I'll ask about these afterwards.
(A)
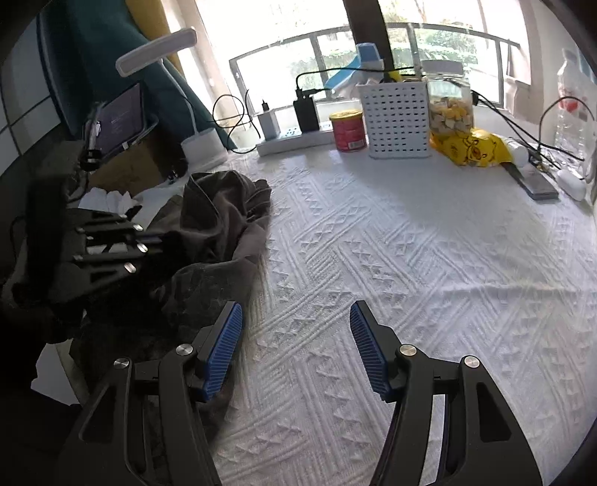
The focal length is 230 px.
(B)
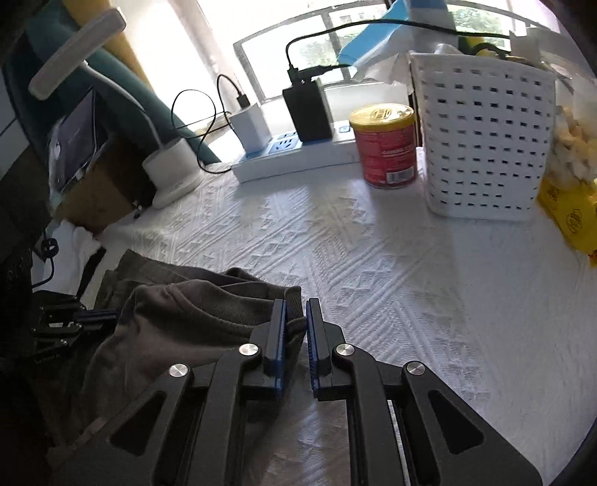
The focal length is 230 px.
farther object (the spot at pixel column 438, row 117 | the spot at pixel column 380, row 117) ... The spot at pixel column 380, row 117.
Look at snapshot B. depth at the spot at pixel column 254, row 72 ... 148.7 cm.
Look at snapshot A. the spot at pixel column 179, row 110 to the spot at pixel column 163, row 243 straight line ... 41.9 cm.
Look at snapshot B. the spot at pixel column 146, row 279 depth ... 21.0 cm.
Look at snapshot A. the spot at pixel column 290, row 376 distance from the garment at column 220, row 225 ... 14.6 cm.
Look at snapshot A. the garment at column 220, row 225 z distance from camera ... 20.9 cm.
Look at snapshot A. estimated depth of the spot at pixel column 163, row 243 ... 18.6 cm.
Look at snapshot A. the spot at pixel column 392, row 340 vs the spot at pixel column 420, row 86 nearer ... The spot at pixel column 392, row 340.
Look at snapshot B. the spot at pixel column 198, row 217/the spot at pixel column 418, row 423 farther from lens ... The spot at pixel column 198, row 217.
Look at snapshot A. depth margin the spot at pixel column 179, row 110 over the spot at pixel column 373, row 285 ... 25.1 cm.
